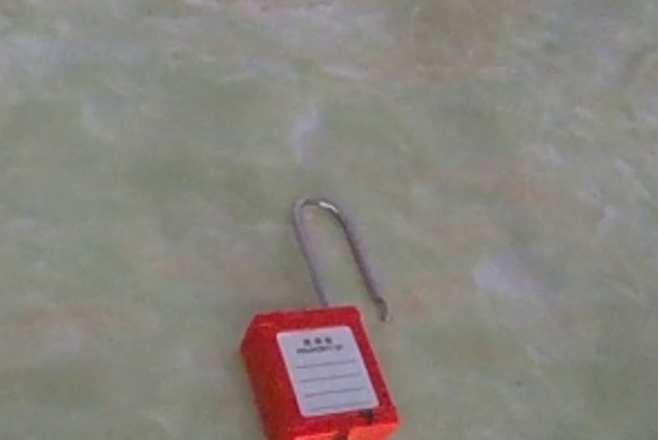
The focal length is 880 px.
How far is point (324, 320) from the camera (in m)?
0.29
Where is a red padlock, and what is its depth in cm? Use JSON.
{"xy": [313, 367], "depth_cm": 28.1}
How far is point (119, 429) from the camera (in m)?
0.27
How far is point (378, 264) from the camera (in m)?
0.34
